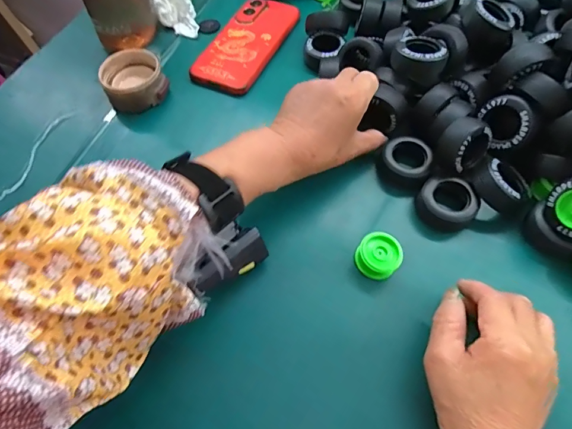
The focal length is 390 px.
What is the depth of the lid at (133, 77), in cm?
44.3
